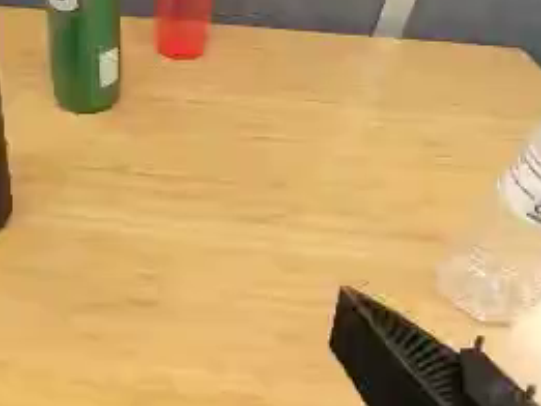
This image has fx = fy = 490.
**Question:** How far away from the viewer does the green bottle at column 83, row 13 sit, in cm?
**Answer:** 42.9 cm

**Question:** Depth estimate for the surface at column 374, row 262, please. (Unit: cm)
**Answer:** 43.6 cm

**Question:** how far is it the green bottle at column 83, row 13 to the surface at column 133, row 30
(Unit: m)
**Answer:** 0.254 m

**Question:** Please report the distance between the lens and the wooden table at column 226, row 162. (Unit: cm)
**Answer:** 48.9 cm

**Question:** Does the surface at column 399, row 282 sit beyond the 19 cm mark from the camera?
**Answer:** yes

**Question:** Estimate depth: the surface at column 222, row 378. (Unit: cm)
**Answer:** 32.8 cm

